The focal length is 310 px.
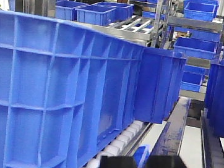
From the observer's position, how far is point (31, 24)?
0.296 metres

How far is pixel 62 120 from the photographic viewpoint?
1.115ft

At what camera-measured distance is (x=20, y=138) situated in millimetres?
316

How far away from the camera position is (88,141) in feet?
1.421

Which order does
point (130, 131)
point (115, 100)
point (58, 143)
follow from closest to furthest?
1. point (58, 143)
2. point (115, 100)
3. point (130, 131)

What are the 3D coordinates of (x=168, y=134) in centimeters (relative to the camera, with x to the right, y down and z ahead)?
(10.5, 9.5, 56.6)

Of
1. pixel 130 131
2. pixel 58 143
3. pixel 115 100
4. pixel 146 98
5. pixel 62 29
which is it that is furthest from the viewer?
pixel 146 98

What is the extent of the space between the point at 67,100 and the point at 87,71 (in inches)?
1.88

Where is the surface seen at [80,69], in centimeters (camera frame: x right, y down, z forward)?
(-3.5, -1.6, 35.6)

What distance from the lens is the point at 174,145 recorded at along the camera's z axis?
0.508 m

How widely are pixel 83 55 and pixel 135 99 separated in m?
0.376

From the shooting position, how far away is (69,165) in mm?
373

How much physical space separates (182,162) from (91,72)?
0.297 metres

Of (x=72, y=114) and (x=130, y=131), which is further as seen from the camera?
(x=130, y=131)

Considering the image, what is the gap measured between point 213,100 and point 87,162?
1.210ft

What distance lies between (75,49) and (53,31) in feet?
0.142

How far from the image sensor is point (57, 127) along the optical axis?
1.096 ft

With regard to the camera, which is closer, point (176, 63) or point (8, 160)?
point (8, 160)

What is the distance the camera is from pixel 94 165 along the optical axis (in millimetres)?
442

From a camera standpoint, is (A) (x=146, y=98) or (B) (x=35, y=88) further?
(A) (x=146, y=98)

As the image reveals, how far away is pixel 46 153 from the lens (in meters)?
0.327

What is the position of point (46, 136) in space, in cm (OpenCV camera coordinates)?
(-6.7, 5.4, 32.0)
